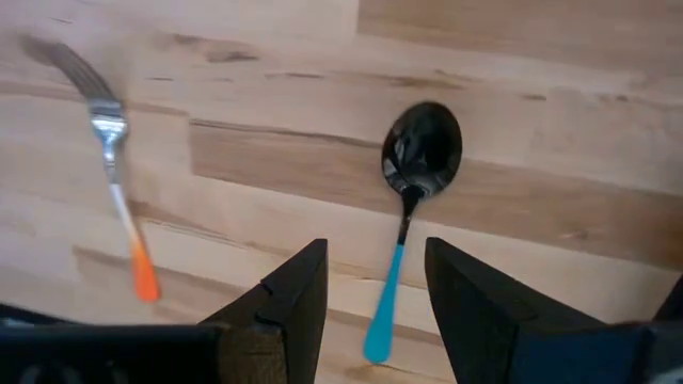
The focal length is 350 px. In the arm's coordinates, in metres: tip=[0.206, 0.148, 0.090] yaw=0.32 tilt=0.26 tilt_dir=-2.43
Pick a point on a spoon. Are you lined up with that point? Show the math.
Spoon: at (423, 143)
Spot straight below the gripper: (407, 152)
Offset right in the picture ≈ 0.007 m
Offset up in the picture ≈ 0.006 m
Picture right, in the arm's axes = (cos(yaw), sin(yaw)) = (cos(0.32), sin(0.32)) = (0.949, 0.315)
Picture up, in the arm's axes = (-sin(yaw), cos(yaw)) = (-0.315, 0.949)
Move = offset right × picture right + offset up × picture up = 0.007 × (0.949, 0.315) + 0.006 × (-0.315, 0.949) = (0.005, 0.008) m
Goal = tip + move = (0.206, 0.148) + (0.005, 0.008) = (0.211, 0.156) m
Distance to move = √(0.005² + 0.008²) = 0.009 m
Lined up (within 0.02 m)? 0.009 < 0.02, so yes
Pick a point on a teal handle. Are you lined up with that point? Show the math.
Teal handle: at (378, 337)
Spot straight below the gripper: (407, 152)
Offset right in the picture ≈ -0.010 m
Offset up in the picture ≈ -0.152 m
Picture right, in the arm's axes = (cos(yaw), sin(yaw)) = (cos(0.32), sin(0.32)) = (0.949, 0.315)
Picture up, in the arm's axes = (-sin(yaw), cos(yaw)) = (-0.315, 0.949)
Move = offset right × picture right + offset up × picture up = -0.010 × (0.949, 0.315) + (-0.152) × (-0.315, 0.949) = (0.038, -0.147) m
Goal = tip + move = (0.206, 0.148) + (0.038, -0.147) = (0.244, 0.001) m
Distance to move = √(0.038² + (-0.147)²) = 0.152 m
Lined up (within 0.02 m)? 0.152 ≥ 0.02, so no
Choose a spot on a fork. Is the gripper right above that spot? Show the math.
Fork: at (105, 108)
Spot straight below the gripper: (407, 152)
Offset right in the picture ≈ -0.204 m
Offset up in the picture ≈ 0.013 m
Picture right, in the arm's axes = (cos(yaw), sin(yaw)) = (cos(0.32), sin(0.32)) = (0.949, 0.315)
Picture up, in the arm's axes = (-sin(yaw), cos(yaw)) = (-0.315, 0.949)
Move = offset right × picture right + offset up × picture up = -0.204 × (0.949, 0.315) + 0.013 × (-0.315, 0.949) = (-0.198, -0.052) m
Goal = tip + move = (0.206, 0.148) + (-0.198, -0.052) = (0.008, 0.096) m
Distance to move = √((-0.198)² + (-0.052)²) = 0.205 m
Lined up (within 0.02 m)? 0.205 ≥ 0.02, so no
